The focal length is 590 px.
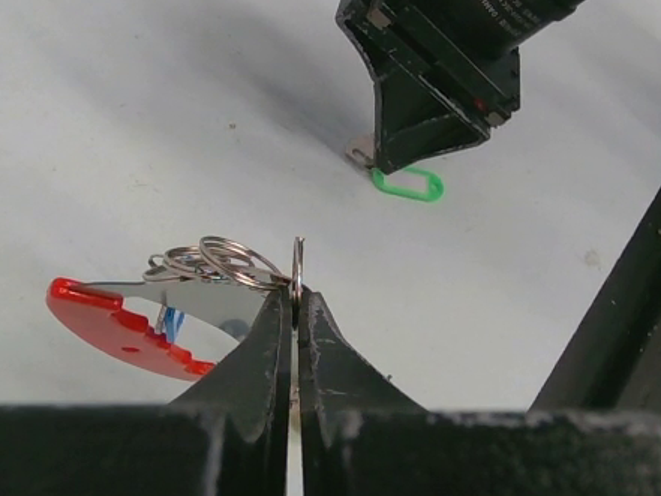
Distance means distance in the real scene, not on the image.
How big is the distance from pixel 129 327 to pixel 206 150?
0.183 metres

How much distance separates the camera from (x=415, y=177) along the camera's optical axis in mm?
389

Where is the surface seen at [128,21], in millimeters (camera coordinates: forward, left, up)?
(371, 132, 148)

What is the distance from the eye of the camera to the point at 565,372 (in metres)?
0.375

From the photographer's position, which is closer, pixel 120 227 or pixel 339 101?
pixel 120 227

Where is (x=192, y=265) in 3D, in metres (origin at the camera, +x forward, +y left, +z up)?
(0.158, 0.038, -0.005)

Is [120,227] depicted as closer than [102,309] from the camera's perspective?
No

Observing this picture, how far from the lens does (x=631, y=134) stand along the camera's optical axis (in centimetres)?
46.6

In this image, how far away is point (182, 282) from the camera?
0.162 m

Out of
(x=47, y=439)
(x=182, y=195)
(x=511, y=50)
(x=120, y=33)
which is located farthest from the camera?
(x=120, y=33)

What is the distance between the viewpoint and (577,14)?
500 millimetres

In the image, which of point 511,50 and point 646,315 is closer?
point 511,50

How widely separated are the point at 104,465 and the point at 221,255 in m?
0.127

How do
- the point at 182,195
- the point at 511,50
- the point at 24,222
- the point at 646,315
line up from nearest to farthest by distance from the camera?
the point at 511,50
the point at 24,222
the point at 182,195
the point at 646,315

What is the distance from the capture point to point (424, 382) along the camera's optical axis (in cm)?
33.8

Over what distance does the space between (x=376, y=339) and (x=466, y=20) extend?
175 mm

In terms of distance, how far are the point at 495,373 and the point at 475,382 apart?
0.051ft

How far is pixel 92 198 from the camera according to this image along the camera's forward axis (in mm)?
322

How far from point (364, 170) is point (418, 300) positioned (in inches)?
3.56

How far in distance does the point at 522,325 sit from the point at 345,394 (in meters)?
0.315

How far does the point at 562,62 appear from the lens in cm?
47.2

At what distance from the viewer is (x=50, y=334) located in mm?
290

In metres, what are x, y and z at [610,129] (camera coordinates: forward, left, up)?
(0.460, -0.217, 0.092)
